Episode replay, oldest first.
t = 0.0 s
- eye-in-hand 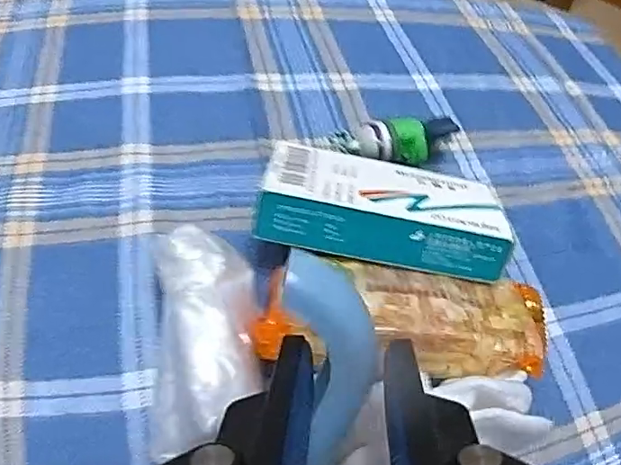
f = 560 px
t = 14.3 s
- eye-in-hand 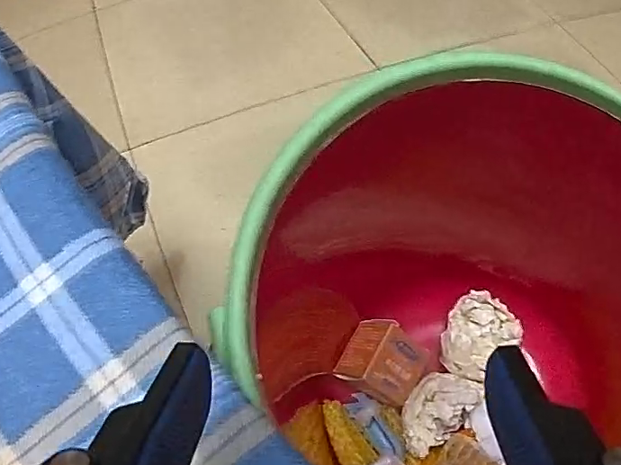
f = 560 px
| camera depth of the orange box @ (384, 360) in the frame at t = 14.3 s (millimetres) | 385 |
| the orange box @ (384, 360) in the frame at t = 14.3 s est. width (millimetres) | 62 |
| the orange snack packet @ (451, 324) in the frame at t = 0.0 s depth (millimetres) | 174 |
